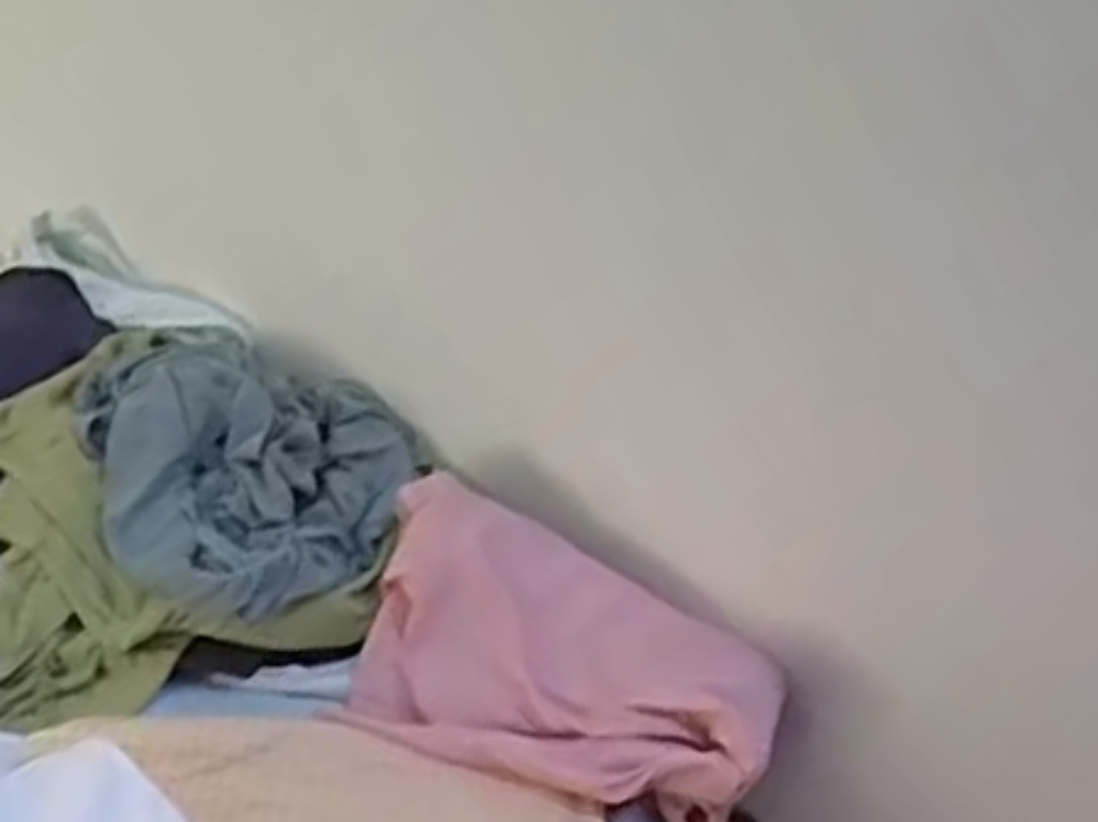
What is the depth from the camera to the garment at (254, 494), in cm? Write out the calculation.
Edge pixels: (92, 457), (432, 460)
Physical span parallel to the image plane ≈ 22.4 cm
Apparent span = √((432 − 92)² + (460 − 457)²) = 340 px
Focal length ≈ 1490 px
Distance = focal length × physical span ÷ apparent span = 1490 × 22.4 ÷ 340 = 98.2 cm
